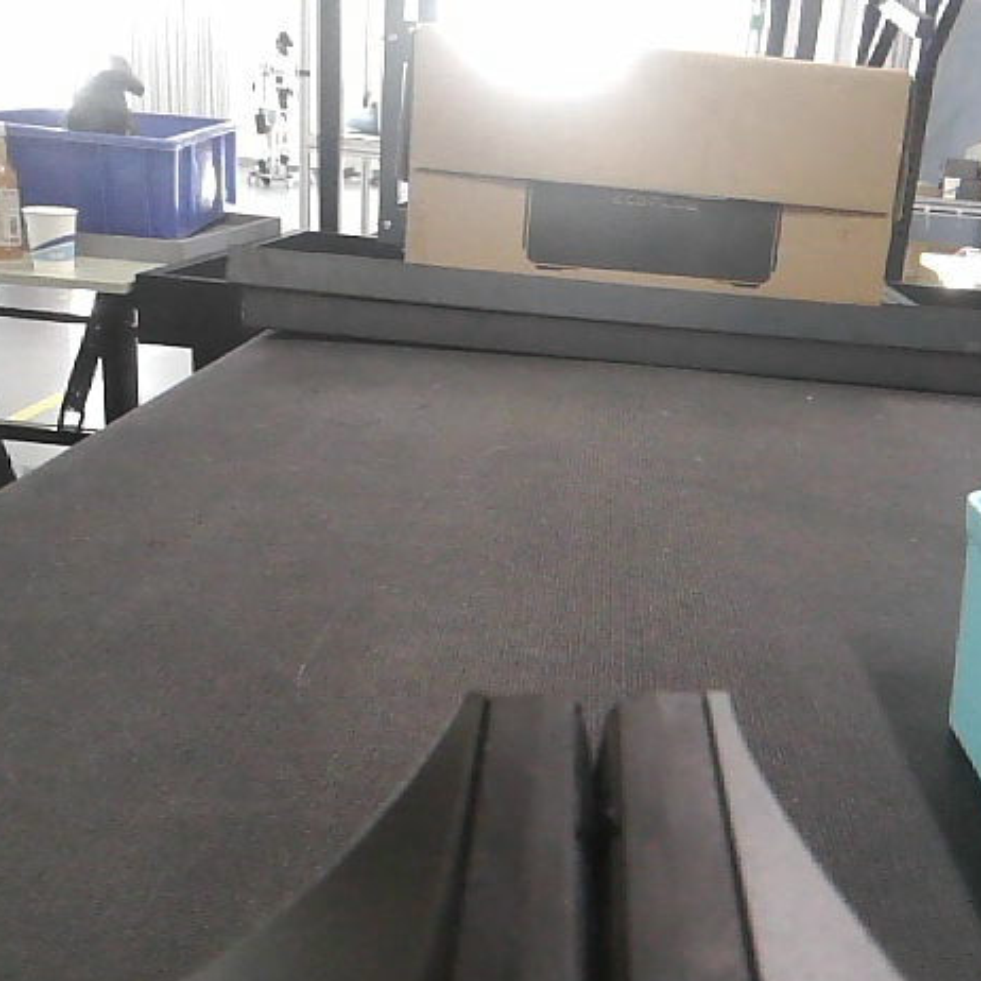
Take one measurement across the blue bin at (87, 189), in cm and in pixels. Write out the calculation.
Physical span ≈ 13.5 cm
Opposite edges: (86, 232), (90, 132)
Span in pixels = √((90 - 86)² + (232 - 132)²) = 100 px
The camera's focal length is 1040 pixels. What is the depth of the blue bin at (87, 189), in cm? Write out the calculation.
Distance from the camera = focal length · physical span / span in pixels = 1040 · 13.5 / 100 = 140.4 cm
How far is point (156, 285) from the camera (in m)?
1.30
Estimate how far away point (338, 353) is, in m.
0.95
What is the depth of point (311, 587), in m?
0.51
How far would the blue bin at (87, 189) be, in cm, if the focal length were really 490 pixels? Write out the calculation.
Distance from the camera = focal length · physical span / span in pixels = 490 · 13.5 / 100 = 66.2 cm
